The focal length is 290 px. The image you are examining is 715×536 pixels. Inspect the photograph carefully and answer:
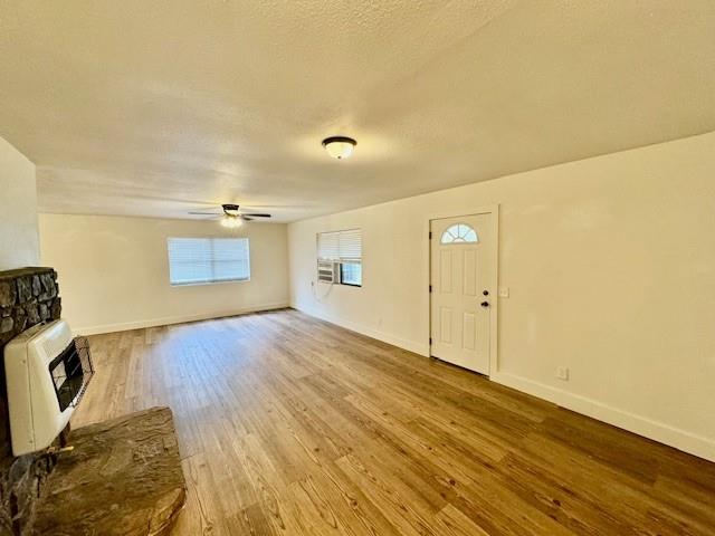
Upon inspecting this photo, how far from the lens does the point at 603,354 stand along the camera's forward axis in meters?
2.65

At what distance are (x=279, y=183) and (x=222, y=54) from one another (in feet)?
7.34

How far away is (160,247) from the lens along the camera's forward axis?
6.30 metres

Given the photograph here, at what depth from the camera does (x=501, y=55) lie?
124 cm

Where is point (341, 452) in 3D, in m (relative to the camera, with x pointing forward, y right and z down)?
(2.29, -0.13, 1.46)

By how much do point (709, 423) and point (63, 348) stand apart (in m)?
4.65

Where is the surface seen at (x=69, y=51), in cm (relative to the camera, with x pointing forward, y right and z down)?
(117, -116, -87)

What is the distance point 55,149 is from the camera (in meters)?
2.19

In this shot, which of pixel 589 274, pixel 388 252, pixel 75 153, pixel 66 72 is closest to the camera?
pixel 66 72

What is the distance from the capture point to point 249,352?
4602 millimetres

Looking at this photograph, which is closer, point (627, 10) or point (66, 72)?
point (627, 10)

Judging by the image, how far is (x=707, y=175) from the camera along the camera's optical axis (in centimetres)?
212

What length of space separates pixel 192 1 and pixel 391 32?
2.27 feet

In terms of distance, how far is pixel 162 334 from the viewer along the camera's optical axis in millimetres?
5715

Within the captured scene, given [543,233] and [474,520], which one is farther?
[543,233]

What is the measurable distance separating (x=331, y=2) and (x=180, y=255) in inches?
272

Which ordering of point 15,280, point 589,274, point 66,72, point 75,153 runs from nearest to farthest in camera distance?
point 66,72
point 15,280
point 75,153
point 589,274

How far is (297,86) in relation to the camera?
1.45 meters

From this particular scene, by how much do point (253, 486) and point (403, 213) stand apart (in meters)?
3.78

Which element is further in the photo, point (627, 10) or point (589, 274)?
point (589, 274)

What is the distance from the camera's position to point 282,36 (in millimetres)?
1112

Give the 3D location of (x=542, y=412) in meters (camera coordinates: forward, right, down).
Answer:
(2.80, 1.79, 1.40)

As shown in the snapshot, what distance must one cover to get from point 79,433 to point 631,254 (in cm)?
501
